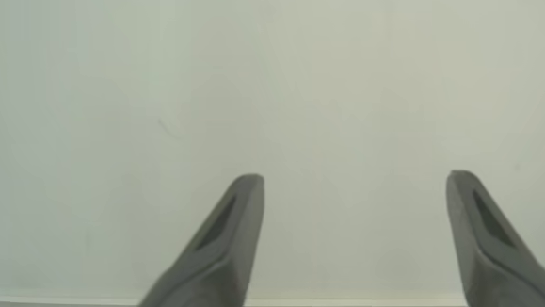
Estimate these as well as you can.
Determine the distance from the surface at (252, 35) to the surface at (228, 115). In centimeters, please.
It comes to 11 cm.
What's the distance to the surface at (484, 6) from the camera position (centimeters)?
Somewhere near 48 cm.
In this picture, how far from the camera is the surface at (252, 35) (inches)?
The camera is 23 in from the surface at (252, 35).
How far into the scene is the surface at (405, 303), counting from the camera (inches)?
The surface at (405, 303) sits about 26 in away.
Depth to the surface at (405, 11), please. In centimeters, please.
About 51 cm.
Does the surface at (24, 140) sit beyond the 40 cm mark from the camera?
yes
